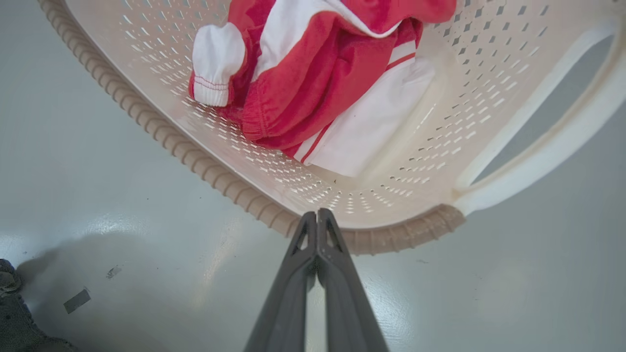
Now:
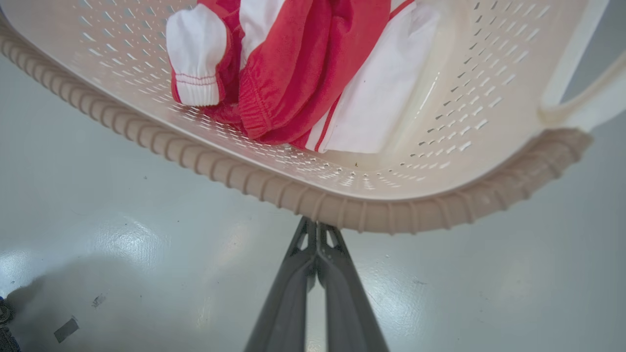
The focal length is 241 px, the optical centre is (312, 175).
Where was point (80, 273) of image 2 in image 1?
[96, 246]
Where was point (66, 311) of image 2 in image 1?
[79, 282]
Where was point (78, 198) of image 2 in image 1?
[99, 174]
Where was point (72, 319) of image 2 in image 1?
[84, 289]
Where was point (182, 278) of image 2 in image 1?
[198, 253]
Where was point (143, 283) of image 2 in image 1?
[159, 257]
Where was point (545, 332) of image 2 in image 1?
[528, 314]
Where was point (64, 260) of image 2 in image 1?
[81, 233]
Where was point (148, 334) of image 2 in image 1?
[161, 305]
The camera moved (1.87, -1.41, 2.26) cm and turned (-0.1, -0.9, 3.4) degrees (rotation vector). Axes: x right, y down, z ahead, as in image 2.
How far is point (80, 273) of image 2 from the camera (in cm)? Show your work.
Same point in image 1: (96, 246)
Lens distortion: too large to triangulate
Depth by eye ≈ 29.3 cm
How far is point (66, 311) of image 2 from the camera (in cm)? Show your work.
Same point in image 1: (79, 282)
Lens distortion: too large to triangulate
Depth by eye ≈ 30.2 cm
